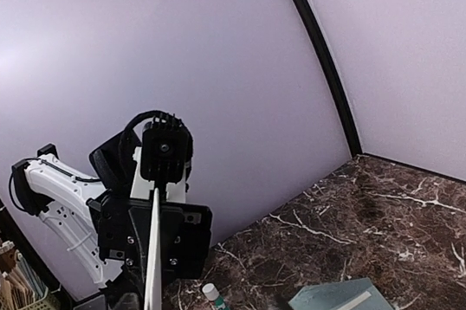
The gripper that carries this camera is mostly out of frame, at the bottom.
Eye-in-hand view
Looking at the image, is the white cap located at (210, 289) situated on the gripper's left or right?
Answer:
Right.
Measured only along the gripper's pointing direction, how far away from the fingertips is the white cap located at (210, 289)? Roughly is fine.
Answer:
28cm.
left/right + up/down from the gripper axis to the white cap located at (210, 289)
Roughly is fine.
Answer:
Right by 2cm and down by 34cm.
